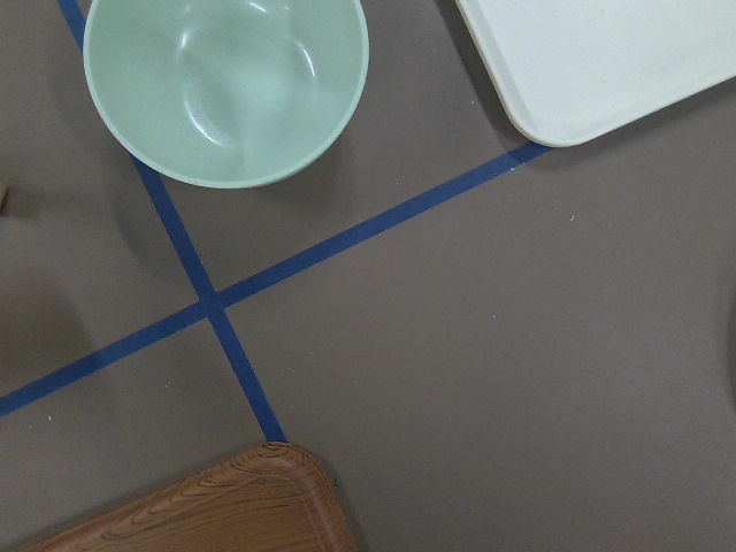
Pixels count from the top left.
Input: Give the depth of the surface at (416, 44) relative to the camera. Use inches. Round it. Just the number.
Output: 12
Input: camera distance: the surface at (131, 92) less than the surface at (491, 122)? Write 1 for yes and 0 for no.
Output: 1
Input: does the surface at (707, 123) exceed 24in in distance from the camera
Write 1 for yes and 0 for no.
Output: 0
